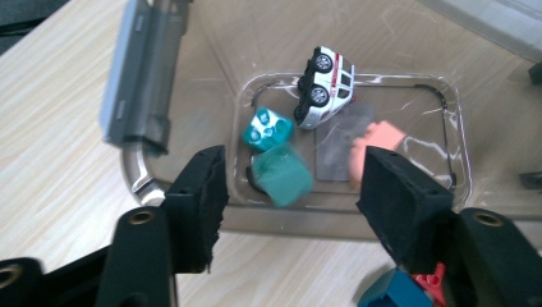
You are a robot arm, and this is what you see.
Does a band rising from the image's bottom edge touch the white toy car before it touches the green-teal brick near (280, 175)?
No.
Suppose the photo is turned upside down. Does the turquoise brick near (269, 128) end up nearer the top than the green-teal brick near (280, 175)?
No.
